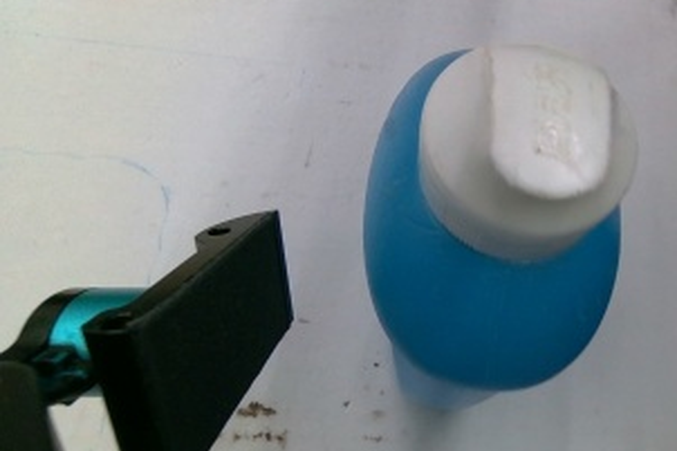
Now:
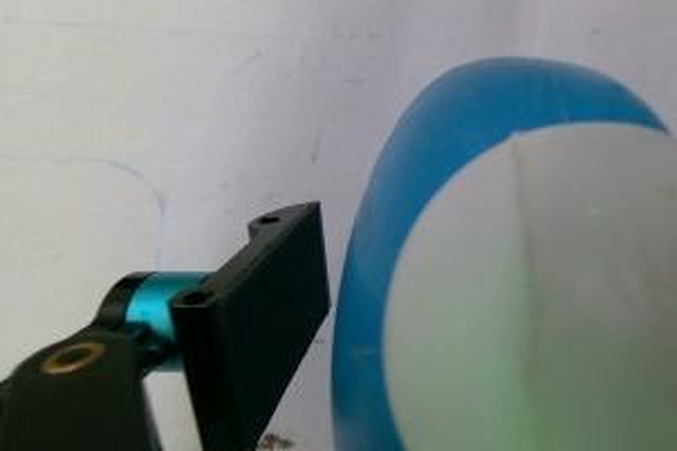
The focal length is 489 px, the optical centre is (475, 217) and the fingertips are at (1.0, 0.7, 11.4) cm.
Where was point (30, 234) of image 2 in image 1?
[40, 219]
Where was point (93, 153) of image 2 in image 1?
[105, 151]
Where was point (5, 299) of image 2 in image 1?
[11, 276]
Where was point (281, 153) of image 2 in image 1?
[277, 159]
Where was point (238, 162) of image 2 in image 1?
[239, 165]
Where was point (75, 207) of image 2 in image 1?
[85, 197]
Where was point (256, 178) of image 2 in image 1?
[254, 179]
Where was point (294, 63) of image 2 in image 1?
[293, 85]
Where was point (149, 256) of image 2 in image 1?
[151, 243]
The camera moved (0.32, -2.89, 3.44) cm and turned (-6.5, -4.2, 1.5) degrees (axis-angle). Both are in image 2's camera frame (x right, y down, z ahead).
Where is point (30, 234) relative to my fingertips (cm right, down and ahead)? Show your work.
In image 1: (40, 219)
Lens distortion: small
Without the rotation = (40, 219) rotated by (6.5, 4.2, -1.5) degrees = (98, 175)
Disparity in x = 98 - 30 = 68 px
Pixels from centre = 98 - 475 = -377 px
Depth = (focal length * move right - pixels from centre * move ahead) / disparity = (489 * 0.32 - (-377) * 3.44) / 68 = (156.48 - (-1296.88)) / 68 = 1453.36 / 68 = 21.4 cm
Right of the camera: about -19.7 cm
Down from the camera: about 0.7 cm
Offset = (right, down, depth) - fingertips = (-19.7, 0.7, 21.4) - (1.0, 0.7, 11.4) = (-20.7, 0.0, 10.0) cm
Between the fingers? no
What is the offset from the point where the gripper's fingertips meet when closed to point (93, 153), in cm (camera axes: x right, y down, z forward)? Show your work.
In image 1: (105, 151)
Lens distortion: small
Without the rotation = (105, 151) rotated by (6.5, 4.2, -1.5) degrees = (150, 107)
Disparity in x = 150 - 93 = 57 px
Pixels from centre = 150 - 475 = -325 px
Depth = (focal length * move right - pixels from centre * move ahead) / disparity = (489 * 0.32 - (-325) * 3.44) / 57 = (156.48 - (-1118)) / 57 = 1274.48 / 57 = 22.4 cm
Right of the camera: about -17.7 cm
Down from the camera: about -3.0 cm
Offset = (right, down, depth) - fingertips = (-17.7, -3.0, 22.4) - (1.0, 0.7, 11.4) = (-18.7, -3.7, 11.0) cm
Between the fingers? no
